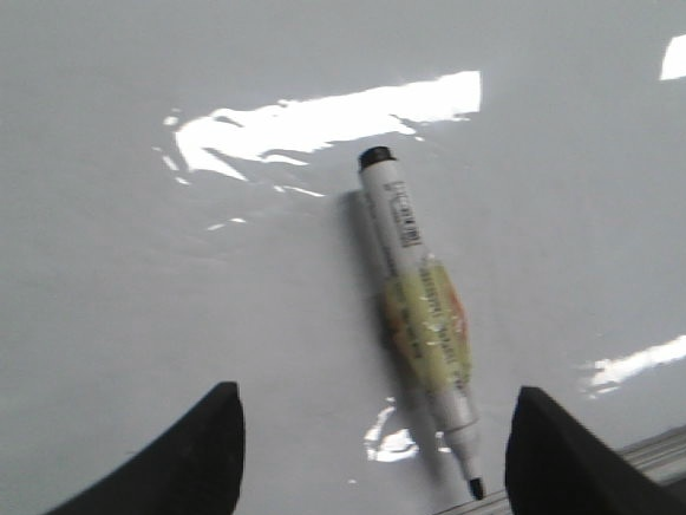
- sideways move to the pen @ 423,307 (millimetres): right 17
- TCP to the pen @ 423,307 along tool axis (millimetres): 87
